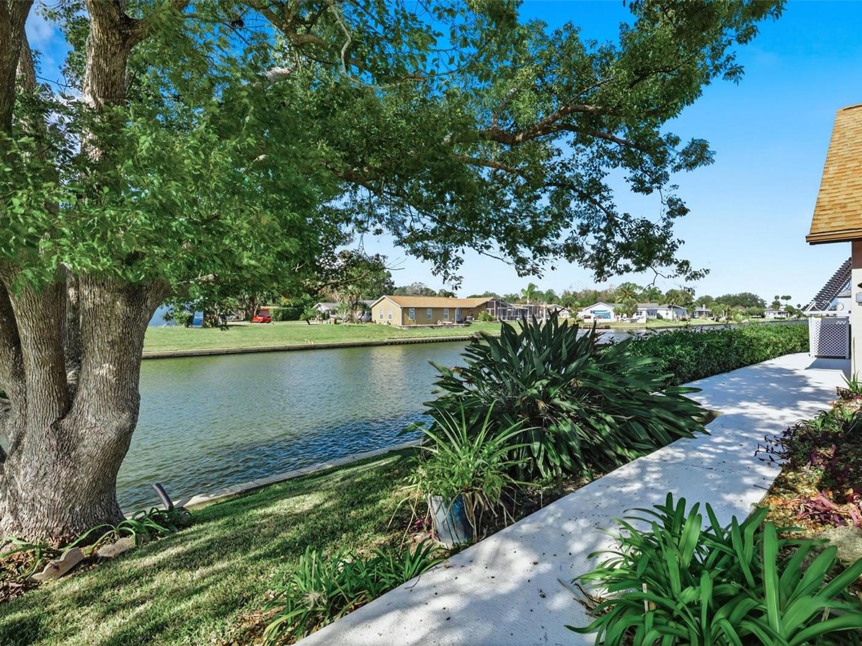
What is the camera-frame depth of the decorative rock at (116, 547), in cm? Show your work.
Edges: (97, 556), (136, 539)
Real size across the line of sight ≈ 32.3 cm
Apparent size = sqrt((136 - 97)^2 + (556 - 539)^2) = 43 px
Focal length ≈ 460 px
Depth = focal length * real size / apparent size = 460 * 32.3 / 43 = 345.5 cm
